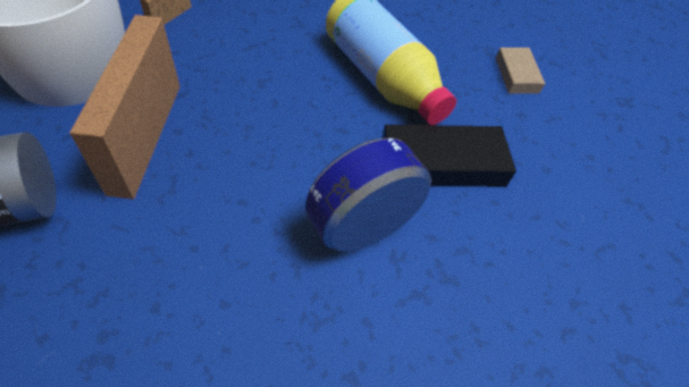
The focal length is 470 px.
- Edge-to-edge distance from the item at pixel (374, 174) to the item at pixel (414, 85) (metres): 0.069
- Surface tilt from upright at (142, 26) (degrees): 90
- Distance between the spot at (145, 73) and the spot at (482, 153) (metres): 0.272
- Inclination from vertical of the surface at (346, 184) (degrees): 56
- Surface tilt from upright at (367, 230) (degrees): 0
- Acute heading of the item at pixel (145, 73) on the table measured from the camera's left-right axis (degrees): 85
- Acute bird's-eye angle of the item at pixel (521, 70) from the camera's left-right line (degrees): 86
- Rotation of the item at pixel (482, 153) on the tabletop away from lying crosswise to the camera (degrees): 3
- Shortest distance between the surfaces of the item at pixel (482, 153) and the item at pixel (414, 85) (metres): 0.005
